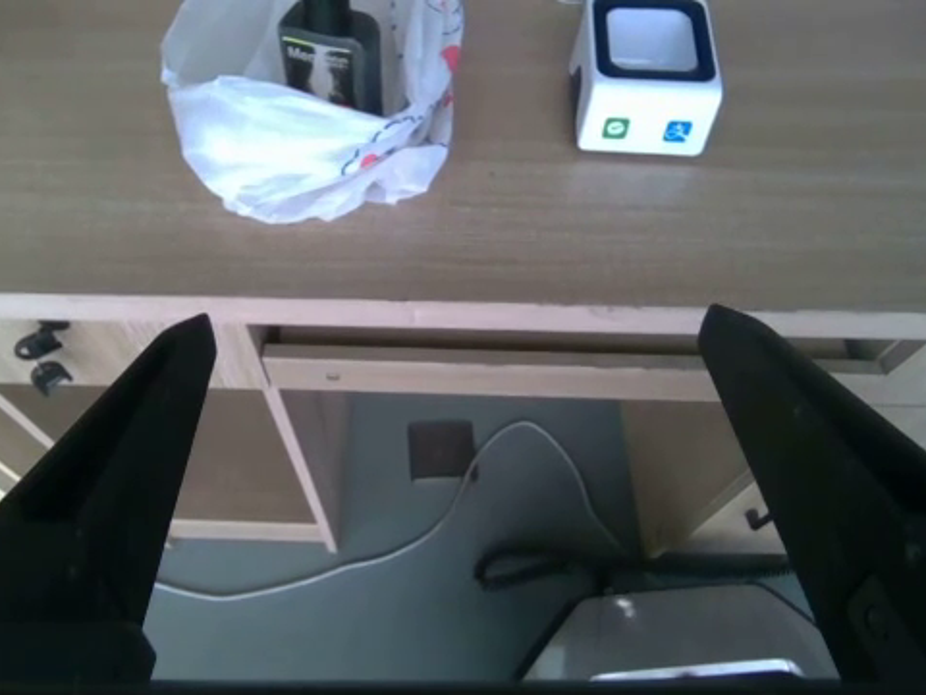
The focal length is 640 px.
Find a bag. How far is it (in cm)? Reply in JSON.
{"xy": [294, 155], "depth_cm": 40.6}
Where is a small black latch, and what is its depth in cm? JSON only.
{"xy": [51, 373], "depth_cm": 47.6}
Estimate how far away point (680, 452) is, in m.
0.88
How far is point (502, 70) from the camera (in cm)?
55.0
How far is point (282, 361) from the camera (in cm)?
51.0
